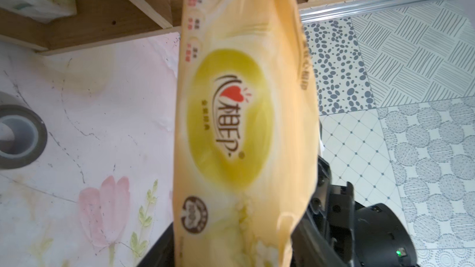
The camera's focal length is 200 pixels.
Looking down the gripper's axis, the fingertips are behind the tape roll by 0.099 meters.
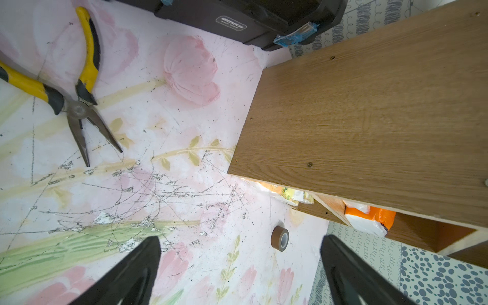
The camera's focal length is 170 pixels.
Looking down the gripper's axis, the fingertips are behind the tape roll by 0.254 meters.
